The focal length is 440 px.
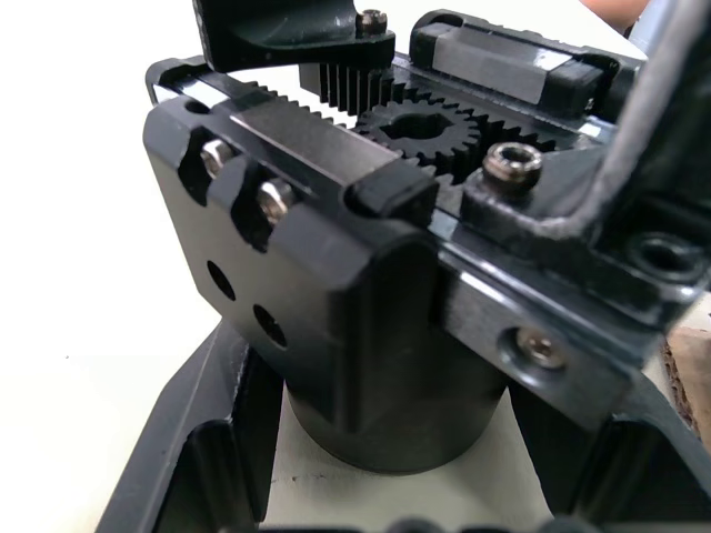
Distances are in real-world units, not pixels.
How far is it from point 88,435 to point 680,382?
0.139 meters

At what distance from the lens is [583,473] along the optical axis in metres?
0.063

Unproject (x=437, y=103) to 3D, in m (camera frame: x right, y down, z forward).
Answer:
(0.013, -0.024, 0.066)

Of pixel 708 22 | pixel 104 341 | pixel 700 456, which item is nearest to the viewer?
pixel 708 22

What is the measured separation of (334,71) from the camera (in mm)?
81

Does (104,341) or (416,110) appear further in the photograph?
(104,341)

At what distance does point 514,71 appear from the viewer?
63 mm

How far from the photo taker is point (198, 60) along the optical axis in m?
0.069

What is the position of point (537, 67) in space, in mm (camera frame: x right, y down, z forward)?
(26, -28, 61)

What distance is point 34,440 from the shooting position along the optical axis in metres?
0.092

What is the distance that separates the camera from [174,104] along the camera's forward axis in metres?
0.060

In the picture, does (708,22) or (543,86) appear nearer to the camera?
(708,22)

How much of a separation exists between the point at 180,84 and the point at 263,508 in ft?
0.221

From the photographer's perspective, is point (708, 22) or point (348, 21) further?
point (348, 21)

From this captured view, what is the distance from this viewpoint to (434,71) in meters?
0.072

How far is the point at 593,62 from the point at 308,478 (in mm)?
90

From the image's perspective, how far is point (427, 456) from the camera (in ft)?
0.278

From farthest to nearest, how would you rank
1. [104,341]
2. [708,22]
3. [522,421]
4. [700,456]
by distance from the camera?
[104,341] → [522,421] → [700,456] → [708,22]

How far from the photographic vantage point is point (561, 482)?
68 mm

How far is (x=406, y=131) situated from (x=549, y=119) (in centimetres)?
2.0

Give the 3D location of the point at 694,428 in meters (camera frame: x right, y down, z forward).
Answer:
(0.080, 0.038, 0.100)

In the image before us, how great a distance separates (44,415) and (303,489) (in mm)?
59
